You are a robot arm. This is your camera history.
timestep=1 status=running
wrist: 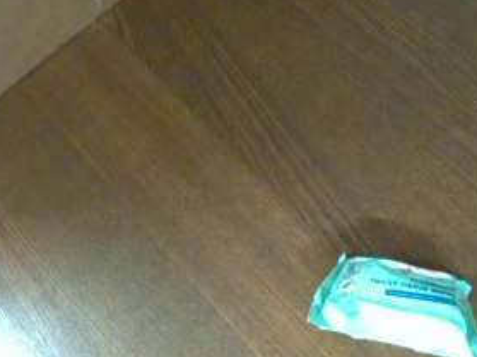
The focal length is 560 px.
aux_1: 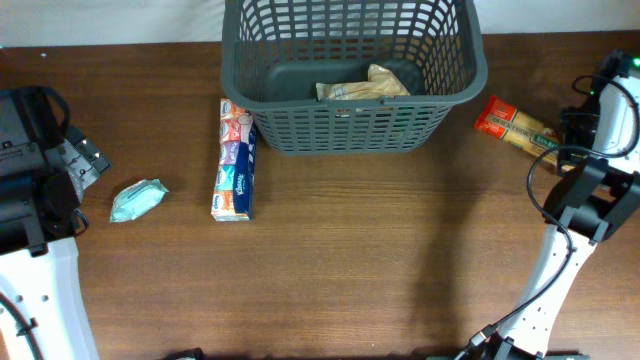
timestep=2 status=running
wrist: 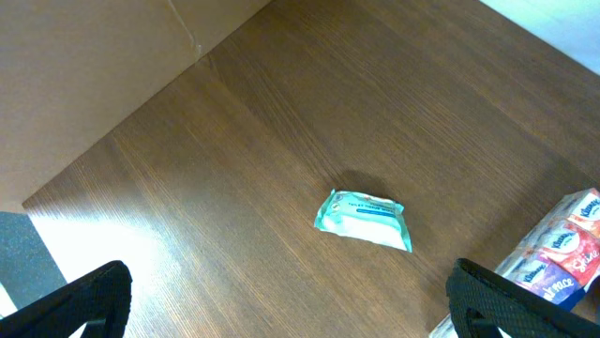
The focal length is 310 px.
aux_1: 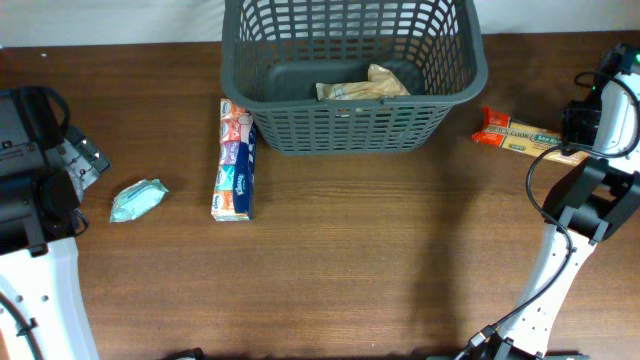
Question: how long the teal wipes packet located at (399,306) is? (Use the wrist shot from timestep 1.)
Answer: Along its longest axis, the teal wipes packet located at (399,306) measures 11.3cm.

